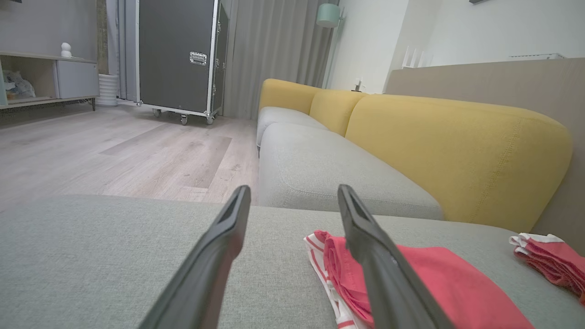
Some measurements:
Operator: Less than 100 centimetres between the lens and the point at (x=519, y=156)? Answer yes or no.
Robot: Yes.
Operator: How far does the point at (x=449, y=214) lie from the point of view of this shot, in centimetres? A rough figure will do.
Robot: Roughly 73 centimetres.
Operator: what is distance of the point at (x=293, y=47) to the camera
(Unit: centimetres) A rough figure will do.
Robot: Roughly 332 centimetres.
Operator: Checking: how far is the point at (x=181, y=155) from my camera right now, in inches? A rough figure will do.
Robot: Roughly 62 inches.
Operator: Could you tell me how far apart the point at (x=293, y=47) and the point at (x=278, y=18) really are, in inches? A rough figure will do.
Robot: Roughly 17 inches.
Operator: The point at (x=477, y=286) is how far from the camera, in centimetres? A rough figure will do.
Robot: Roughly 23 centimetres.
